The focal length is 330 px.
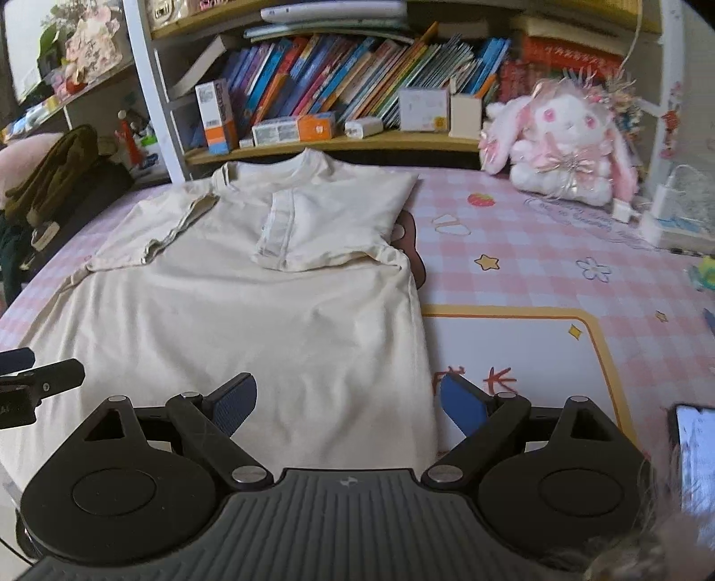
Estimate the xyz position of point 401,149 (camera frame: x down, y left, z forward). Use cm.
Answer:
(-24.3, -8.9, 50.0)

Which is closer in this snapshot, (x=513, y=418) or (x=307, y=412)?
(x=513, y=418)

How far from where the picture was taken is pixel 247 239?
0.371 m

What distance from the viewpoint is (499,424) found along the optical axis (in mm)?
72

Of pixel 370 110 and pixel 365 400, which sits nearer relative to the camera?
pixel 365 400

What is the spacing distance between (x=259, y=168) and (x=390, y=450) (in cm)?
49.3

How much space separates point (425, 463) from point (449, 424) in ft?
0.119

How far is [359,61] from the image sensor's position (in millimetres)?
460

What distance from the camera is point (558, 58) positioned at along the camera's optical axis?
0.363 meters

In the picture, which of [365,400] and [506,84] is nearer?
[365,400]

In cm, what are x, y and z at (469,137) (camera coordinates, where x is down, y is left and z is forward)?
(-26.2, -19.9, 47.2)

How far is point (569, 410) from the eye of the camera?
0.073m

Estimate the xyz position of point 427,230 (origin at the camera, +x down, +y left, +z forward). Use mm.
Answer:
(-74, -88, 351)

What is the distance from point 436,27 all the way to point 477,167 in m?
0.263

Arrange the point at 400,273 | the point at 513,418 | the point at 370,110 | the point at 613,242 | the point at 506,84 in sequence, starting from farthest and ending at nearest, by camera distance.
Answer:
the point at 370,110
the point at 506,84
the point at 613,242
the point at 400,273
the point at 513,418

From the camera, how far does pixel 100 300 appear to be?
325mm

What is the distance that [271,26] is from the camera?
1.346 ft

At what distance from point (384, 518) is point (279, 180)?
0.510 metres

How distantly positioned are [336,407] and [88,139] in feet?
2.274

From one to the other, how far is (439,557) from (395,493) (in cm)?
1.6

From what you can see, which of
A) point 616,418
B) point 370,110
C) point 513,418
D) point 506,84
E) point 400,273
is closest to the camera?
point 513,418

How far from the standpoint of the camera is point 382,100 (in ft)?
1.655

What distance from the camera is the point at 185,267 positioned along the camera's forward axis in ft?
1.143
